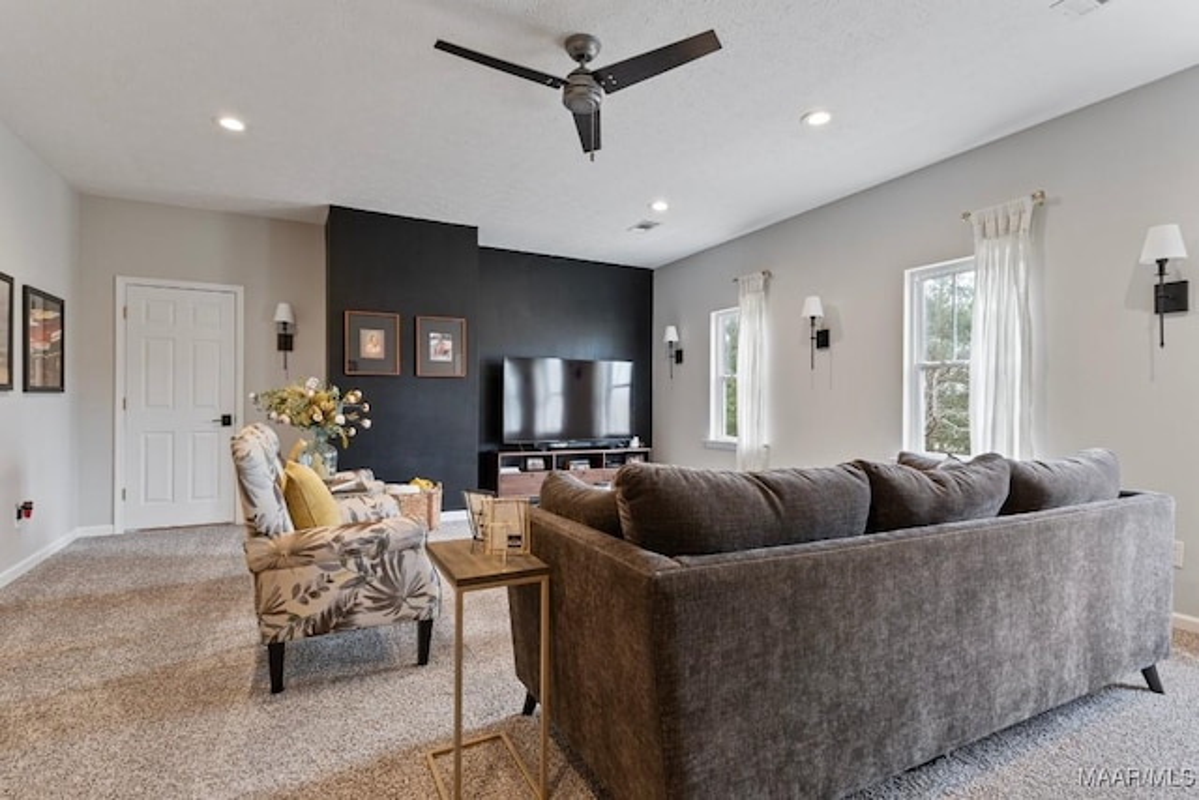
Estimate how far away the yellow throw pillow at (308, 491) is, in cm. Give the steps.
Endpoints: (293, 461), (312, 528)
True span ≈ 29.6 cm
Span in the image = sqrt((312 - 293)^2 + (528 - 461)^2) = 70 px
Focal length ≈ 600 px
Distance = focal length * true span / span in the image = 600 * 29.6 / 70 = 253.7 cm
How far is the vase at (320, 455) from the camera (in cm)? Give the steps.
Endpoints: (319, 432), (319, 474)
True span ≈ 25.8 cm
Span in the image = 474 - 432 = 42 px
Distance = focal length * true span / span in the image = 600 * 25.8 / 42 = 368.6 cm
